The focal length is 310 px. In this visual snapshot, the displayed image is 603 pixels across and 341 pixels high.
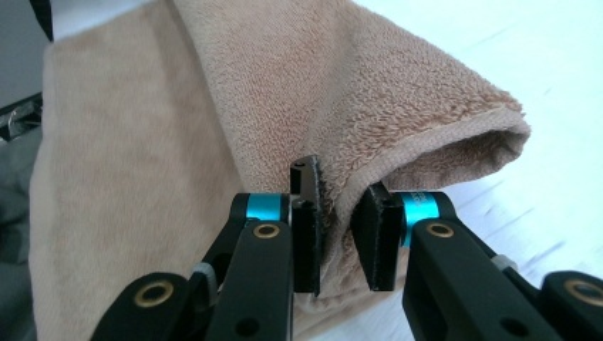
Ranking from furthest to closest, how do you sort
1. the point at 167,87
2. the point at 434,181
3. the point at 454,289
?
the point at 167,87 → the point at 434,181 → the point at 454,289

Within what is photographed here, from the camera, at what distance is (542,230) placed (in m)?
0.16

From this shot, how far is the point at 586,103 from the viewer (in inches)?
7.42

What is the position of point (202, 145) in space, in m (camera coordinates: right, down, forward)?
(-0.068, -0.017, 0.215)

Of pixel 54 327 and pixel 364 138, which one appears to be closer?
pixel 364 138

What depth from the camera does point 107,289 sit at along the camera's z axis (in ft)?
0.53

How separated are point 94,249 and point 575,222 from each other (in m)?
0.26

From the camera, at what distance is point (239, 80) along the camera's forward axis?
180 mm

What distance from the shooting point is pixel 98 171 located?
0.708 feet

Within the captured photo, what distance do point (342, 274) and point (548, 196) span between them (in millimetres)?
130

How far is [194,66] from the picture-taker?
262mm

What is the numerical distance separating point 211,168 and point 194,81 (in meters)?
0.09

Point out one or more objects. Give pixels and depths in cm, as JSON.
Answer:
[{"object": "towel", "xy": [299, 85], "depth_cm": 17.4}]

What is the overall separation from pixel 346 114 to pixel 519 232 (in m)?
0.12

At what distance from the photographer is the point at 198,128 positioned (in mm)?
224

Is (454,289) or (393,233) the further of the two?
(393,233)

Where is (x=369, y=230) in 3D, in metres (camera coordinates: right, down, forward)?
(0.019, 0.017, 0.085)

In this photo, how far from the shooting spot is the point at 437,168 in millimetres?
146
